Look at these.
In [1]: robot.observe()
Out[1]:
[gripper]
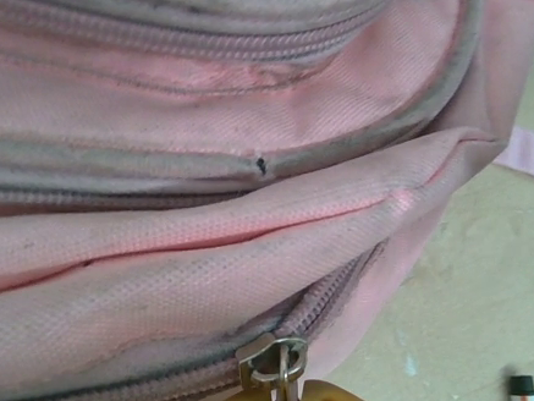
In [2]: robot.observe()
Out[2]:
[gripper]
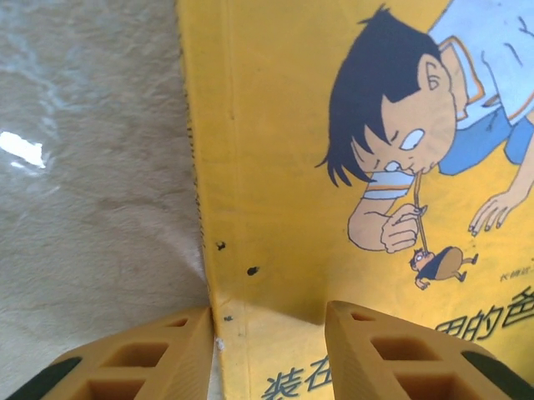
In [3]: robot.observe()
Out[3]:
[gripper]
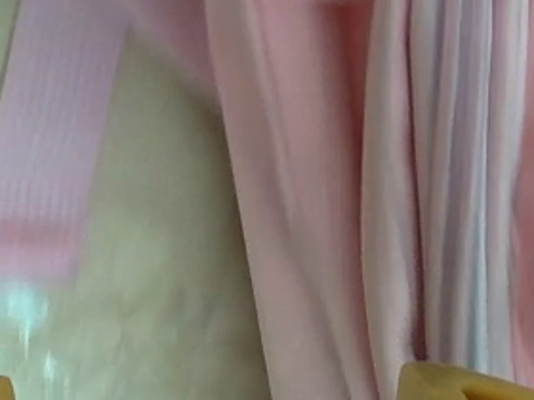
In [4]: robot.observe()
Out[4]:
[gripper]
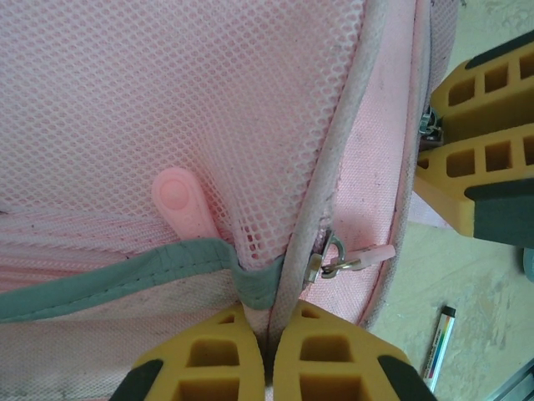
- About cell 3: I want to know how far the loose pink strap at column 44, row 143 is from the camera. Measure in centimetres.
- Close to 15.8 cm.
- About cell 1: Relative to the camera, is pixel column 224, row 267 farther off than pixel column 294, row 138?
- no
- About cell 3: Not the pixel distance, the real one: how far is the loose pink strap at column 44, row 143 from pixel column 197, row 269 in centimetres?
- I get 5.5 cm.
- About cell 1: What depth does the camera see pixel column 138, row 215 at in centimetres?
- Around 7.4 cm.
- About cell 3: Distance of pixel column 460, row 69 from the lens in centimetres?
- 12.0 cm.
